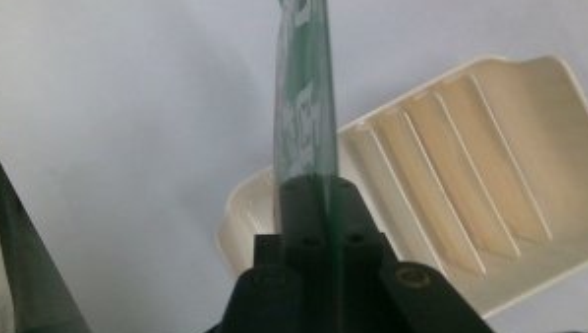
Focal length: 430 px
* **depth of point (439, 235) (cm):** 33.4
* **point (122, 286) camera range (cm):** 35.2
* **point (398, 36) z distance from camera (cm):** 34.2
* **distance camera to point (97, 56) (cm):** 34.2
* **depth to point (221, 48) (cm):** 34.2
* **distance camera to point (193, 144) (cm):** 34.6
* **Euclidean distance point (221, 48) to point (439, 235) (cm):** 22.6
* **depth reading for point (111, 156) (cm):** 34.6
